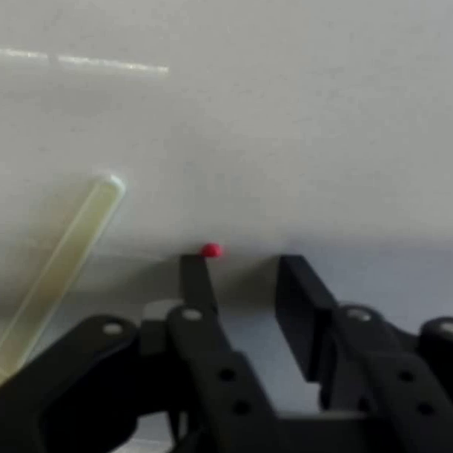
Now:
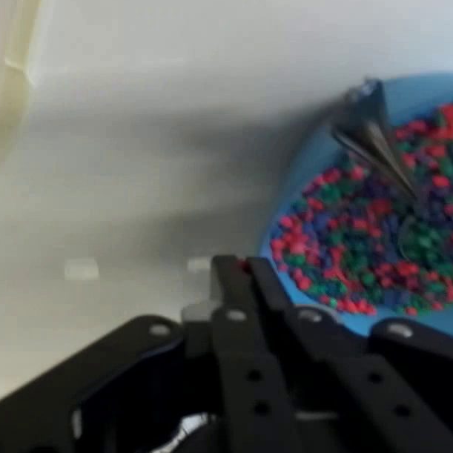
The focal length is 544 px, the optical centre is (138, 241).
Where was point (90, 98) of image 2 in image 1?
hidden
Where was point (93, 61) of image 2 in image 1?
hidden
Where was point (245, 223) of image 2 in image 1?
out of view
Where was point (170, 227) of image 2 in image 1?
out of view
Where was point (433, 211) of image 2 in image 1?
out of view
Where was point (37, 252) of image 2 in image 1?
out of view
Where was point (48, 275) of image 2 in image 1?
out of view
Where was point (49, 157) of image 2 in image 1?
out of view
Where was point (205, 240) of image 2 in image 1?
out of view
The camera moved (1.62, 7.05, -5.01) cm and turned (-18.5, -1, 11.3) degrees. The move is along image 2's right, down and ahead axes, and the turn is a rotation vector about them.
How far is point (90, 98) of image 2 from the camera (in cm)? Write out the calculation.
Same point in image 1: hidden, so can't triangulate
Estimated depth ≈ 26.0 cm
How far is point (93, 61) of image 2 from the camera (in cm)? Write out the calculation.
Same point in image 1: hidden, so can't triangulate
Estimated depth ≈ 24.7 cm
